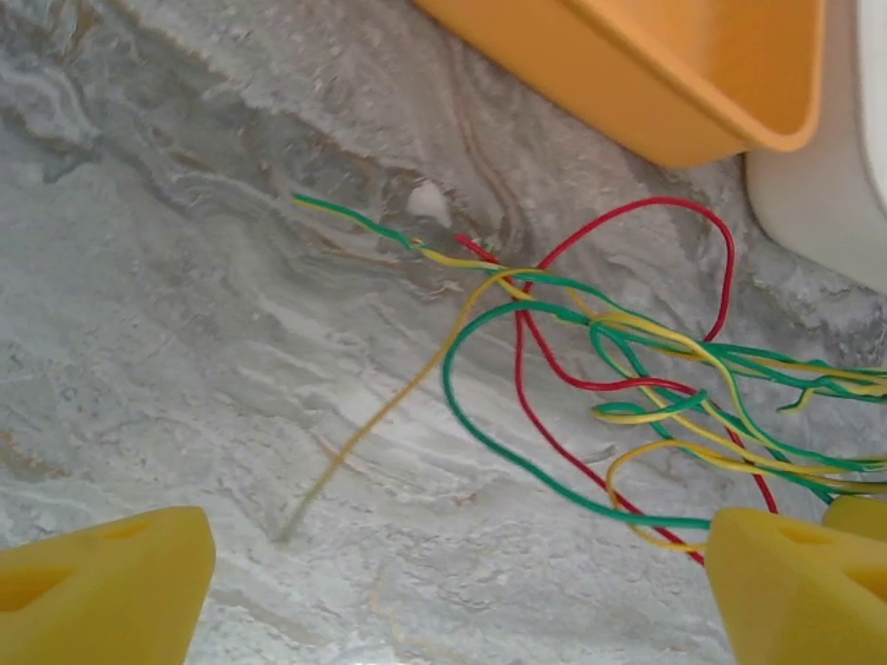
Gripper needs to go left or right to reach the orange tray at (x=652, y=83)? My answer: right.
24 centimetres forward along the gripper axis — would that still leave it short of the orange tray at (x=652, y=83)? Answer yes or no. no
